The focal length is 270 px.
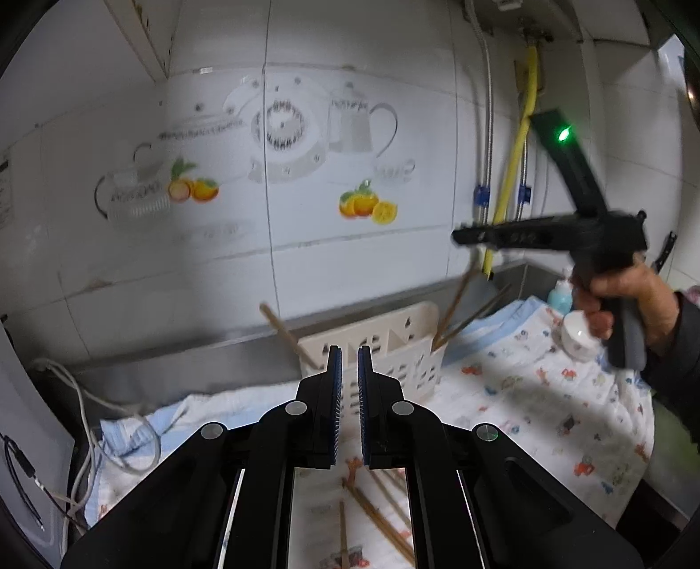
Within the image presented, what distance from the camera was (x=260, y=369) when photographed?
37.5 centimetres

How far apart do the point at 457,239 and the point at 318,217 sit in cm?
19.1

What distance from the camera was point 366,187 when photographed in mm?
377

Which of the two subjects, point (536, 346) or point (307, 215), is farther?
point (536, 346)

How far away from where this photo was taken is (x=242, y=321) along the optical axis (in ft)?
1.211

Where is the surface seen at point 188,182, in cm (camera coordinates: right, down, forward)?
(-19.2, -12.1, 26.9)

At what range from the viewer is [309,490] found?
9.94 inches

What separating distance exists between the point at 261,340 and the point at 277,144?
0.853 feet

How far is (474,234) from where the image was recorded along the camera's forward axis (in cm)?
22.7

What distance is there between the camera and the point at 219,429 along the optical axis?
0.215ft

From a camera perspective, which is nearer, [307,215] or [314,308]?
[307,215]

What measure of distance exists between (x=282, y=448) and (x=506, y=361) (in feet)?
1.666

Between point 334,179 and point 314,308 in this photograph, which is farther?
point 314,308

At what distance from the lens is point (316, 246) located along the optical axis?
37.9 centimetres

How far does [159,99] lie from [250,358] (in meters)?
0.368

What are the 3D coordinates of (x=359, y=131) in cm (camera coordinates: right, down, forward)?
(1.3, -21.1, 33.9)

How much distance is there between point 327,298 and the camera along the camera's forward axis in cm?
42.0

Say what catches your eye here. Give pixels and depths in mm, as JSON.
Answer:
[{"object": "patterned cloth", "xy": [526, 397], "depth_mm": 359}]
